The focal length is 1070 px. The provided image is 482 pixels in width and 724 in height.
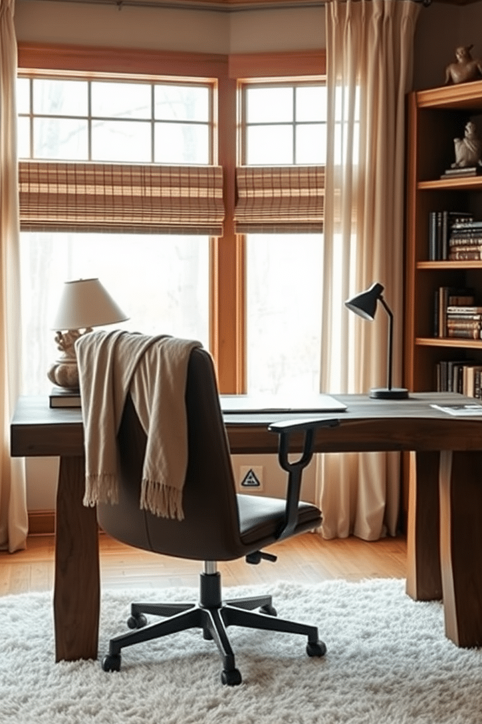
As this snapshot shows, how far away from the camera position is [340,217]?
16.7ft

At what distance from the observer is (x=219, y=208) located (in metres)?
5.25

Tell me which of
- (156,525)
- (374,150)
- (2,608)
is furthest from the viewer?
(374,150)

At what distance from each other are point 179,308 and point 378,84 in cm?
145

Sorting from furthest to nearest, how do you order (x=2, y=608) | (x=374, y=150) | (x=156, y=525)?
(x=374, y=150) > (x=2, y=608) > (x=156, y=525)

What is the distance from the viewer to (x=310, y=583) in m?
4.33

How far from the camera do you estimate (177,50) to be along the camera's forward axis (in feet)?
17.0

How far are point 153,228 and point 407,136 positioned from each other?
131 cm

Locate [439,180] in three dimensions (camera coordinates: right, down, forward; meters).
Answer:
(0.93, -0.85, 5.02)

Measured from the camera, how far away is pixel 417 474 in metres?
3.96

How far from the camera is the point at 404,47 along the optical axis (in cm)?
504

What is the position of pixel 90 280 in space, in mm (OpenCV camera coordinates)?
(-571, -310, 4065)

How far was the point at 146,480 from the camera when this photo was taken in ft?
9.96

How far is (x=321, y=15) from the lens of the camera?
17.0 ft

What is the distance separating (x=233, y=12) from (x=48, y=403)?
2497 millimetres

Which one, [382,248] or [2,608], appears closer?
[2,608]

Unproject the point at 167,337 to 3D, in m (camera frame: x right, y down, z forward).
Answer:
(-0.21, -0.07, 3.12)

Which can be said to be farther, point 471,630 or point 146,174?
point 146,174

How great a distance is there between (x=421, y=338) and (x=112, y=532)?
2284 millimetres

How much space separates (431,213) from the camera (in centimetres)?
511

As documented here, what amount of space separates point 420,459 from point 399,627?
0.62 m

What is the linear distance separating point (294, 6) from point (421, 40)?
0.65 metres
